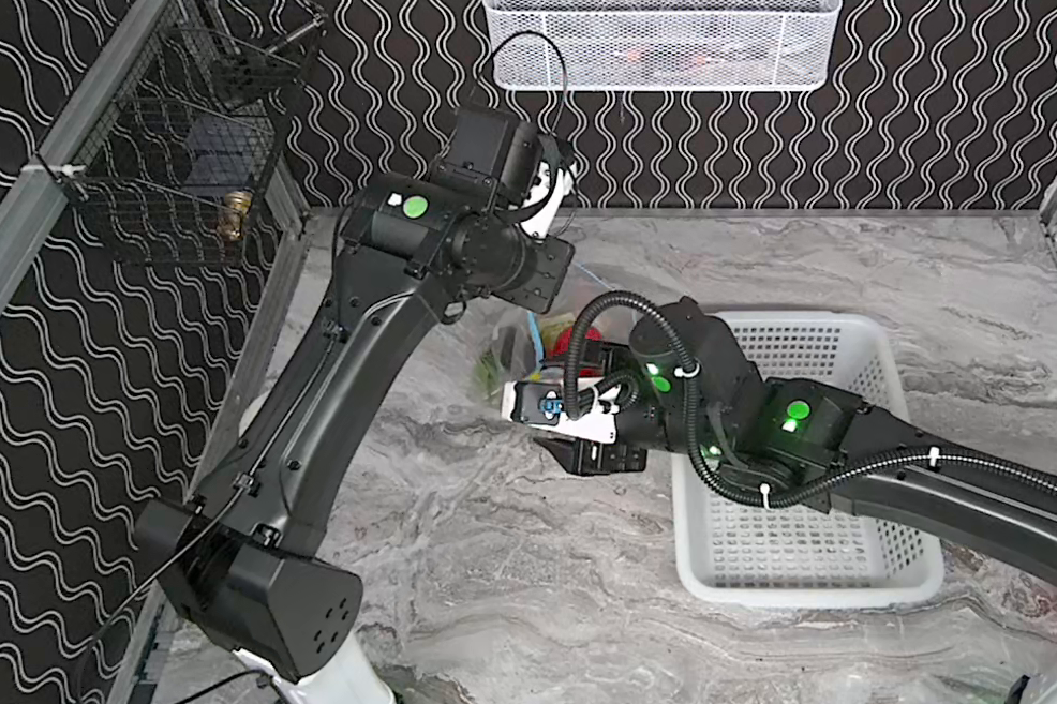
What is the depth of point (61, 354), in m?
0.763
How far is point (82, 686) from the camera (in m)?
0.803
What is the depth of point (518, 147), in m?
0.586
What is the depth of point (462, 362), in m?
1.065
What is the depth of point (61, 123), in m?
0.752
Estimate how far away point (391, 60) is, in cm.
107.8
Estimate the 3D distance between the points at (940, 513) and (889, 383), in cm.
44.7
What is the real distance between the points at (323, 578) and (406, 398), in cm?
58.0
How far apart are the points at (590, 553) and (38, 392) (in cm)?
56.3
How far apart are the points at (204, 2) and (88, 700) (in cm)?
77.3
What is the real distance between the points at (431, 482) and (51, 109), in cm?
54.1
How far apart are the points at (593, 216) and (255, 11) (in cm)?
53.0
